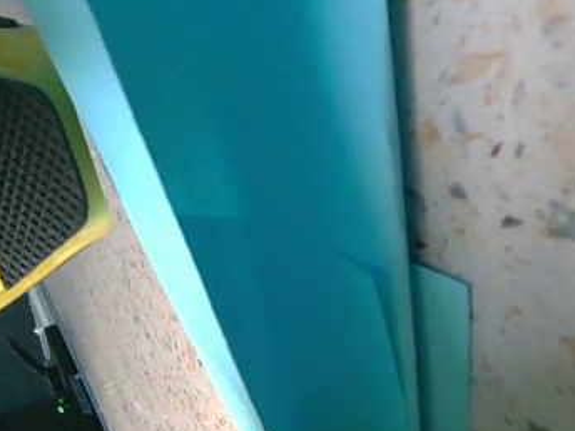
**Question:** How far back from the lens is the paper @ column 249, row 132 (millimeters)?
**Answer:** 69

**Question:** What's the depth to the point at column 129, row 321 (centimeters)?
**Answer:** 22.1

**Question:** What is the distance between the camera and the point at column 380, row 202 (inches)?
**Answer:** 2.5

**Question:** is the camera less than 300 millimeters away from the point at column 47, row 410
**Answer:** no

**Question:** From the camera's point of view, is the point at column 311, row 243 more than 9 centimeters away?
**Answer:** no

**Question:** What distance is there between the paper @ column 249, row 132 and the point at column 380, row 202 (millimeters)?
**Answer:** 16

